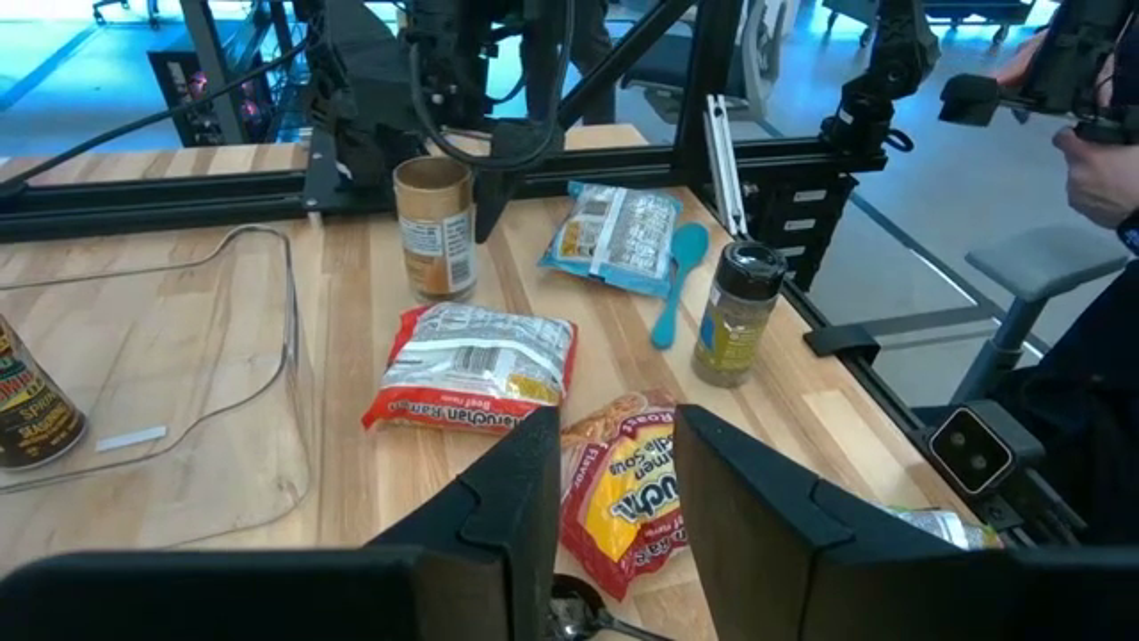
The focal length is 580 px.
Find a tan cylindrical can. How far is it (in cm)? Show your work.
Location: (433, 225)
Opposite edges: (400, 232), (475, 222)
Span in pixels = √((475 − 400)² + (232 − 222)²) = 76 px
Real span ≈ 5.8 cm
Depth = focal length × real span ÷ span in pixels = 580 × 5.8 ÷ 76 = 44.3 cm
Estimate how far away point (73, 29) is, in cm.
354.2
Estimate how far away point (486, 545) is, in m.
0.058
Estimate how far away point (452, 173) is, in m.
0.449
